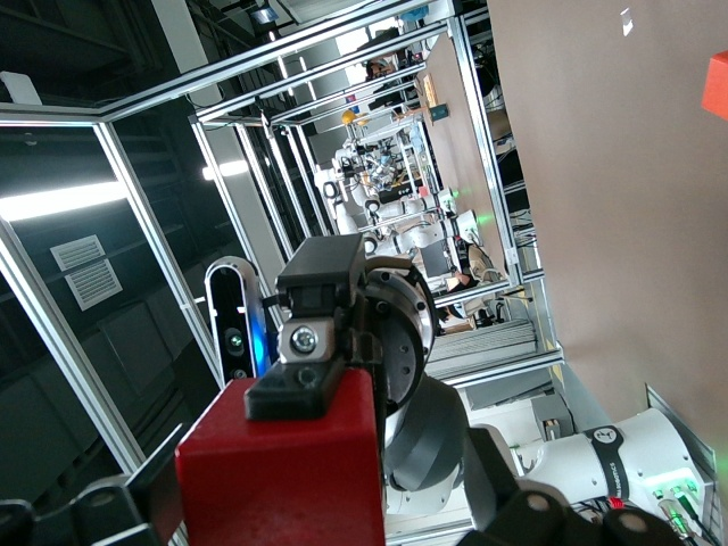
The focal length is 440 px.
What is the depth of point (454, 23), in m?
1.738
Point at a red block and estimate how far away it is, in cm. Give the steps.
Position in the image: (262, 482)
Opposite edges: (177, 474), (378, 456)
Size in the image = √((378 - 177)² + (474 - 456)²) = 202 px
Real size ≈ 4.8 cm
Depth = focal length × real size / size in the image = 440 × 4.8 / 202 = 10.5 cm
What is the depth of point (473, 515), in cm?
13.1
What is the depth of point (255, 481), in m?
0.104
